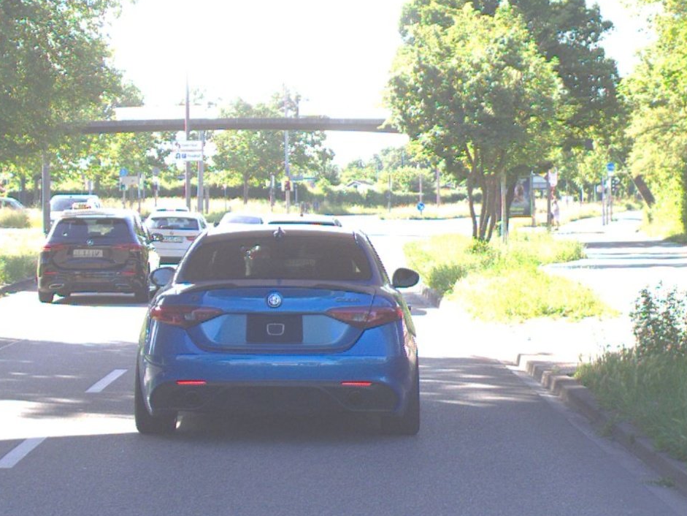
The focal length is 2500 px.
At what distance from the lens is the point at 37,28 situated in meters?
52.2

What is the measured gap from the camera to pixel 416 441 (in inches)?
634

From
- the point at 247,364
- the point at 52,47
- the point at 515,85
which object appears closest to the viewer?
the point at 247,364

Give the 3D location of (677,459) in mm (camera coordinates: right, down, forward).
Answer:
(1971, 1178, 14755)

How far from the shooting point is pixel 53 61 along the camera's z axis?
53401 millimetres

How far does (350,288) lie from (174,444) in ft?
5.40

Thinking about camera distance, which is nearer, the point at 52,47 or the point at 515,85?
the point at 52,47

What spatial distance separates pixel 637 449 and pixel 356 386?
2.05 meters

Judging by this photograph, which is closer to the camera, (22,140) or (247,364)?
(247,364)

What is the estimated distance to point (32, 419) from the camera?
1809 centimetres

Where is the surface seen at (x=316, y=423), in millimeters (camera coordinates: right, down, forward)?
(-170, 1031, 15695)

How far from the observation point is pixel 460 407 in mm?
19276

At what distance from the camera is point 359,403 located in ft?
50.7

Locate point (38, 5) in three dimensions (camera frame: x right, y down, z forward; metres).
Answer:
(-6.37, -5.24, 52.19)

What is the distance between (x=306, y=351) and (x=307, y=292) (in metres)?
0.36

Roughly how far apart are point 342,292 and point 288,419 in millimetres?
847

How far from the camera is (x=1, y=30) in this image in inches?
2039

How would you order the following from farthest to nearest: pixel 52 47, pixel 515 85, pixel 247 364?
1. pixel 515 85
2. pixel 52 47
3. pixel 247 364

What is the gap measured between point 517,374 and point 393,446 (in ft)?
22.9

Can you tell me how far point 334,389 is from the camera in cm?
1532

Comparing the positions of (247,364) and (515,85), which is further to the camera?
(515,85)

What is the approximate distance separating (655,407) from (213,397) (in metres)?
3.35

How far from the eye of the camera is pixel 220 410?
15492mm
